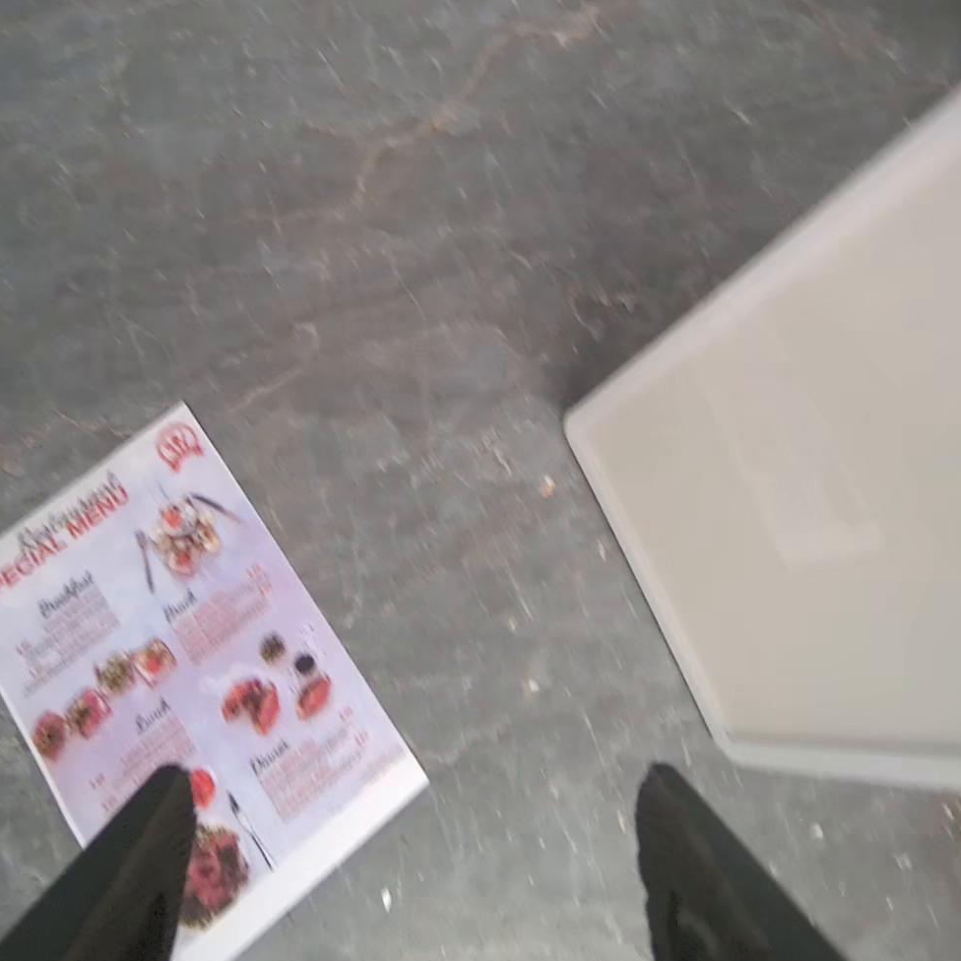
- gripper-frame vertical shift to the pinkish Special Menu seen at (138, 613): 129mm down.
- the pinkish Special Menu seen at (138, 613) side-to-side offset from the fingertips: 129mm left.
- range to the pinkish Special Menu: 318mm.
